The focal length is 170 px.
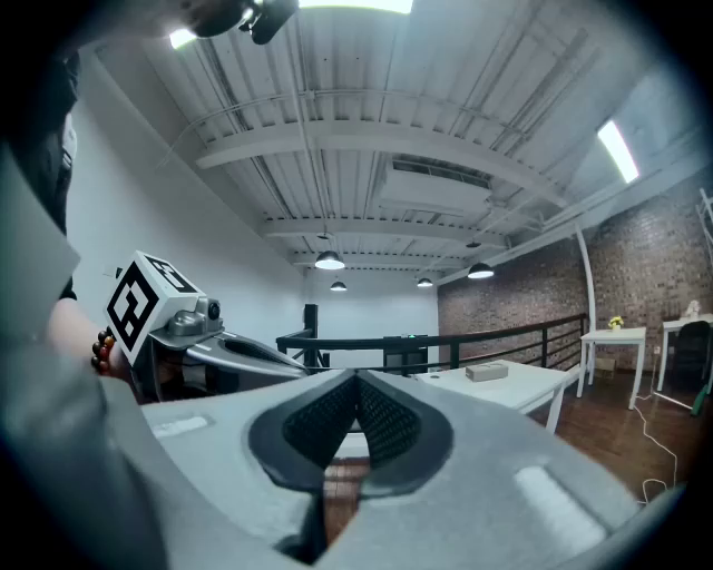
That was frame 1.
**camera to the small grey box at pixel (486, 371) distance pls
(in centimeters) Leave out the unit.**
77

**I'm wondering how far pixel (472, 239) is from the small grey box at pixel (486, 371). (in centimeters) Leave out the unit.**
321

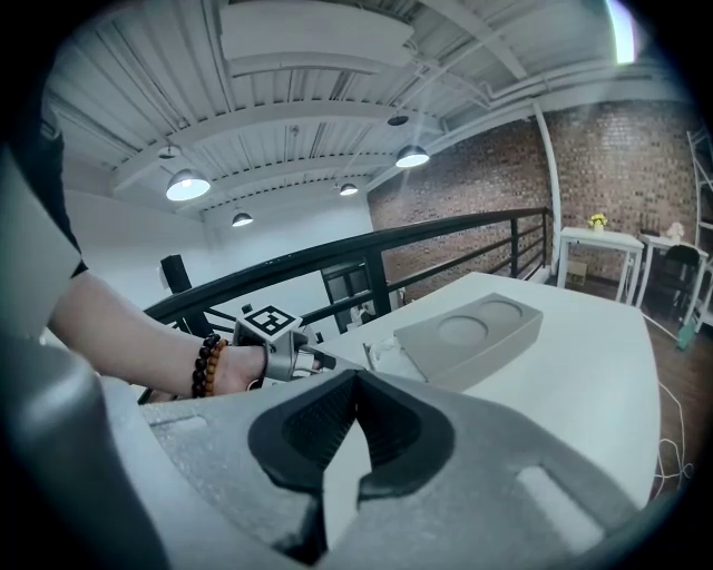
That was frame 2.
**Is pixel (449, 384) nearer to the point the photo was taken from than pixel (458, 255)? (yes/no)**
yes

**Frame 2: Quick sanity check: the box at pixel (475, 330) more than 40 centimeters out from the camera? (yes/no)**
no

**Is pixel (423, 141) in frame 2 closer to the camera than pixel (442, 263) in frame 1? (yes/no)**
yes

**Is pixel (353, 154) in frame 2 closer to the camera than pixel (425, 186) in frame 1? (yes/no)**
no

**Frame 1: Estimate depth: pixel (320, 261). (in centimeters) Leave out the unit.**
261

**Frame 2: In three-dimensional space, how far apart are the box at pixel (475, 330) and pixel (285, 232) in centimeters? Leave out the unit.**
572

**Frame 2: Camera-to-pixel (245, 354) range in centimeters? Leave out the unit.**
17

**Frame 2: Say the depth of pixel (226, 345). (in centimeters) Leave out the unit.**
17

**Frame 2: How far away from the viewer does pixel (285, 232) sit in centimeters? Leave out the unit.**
501

